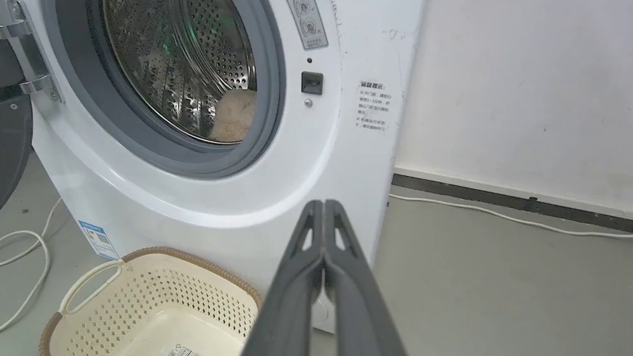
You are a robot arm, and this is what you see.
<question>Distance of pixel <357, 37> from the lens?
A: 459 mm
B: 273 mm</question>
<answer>B</answer>
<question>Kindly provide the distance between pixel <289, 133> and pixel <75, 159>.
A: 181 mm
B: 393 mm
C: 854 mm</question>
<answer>B</answer>
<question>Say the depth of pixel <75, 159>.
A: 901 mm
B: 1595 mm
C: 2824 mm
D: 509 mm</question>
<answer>D</answer>
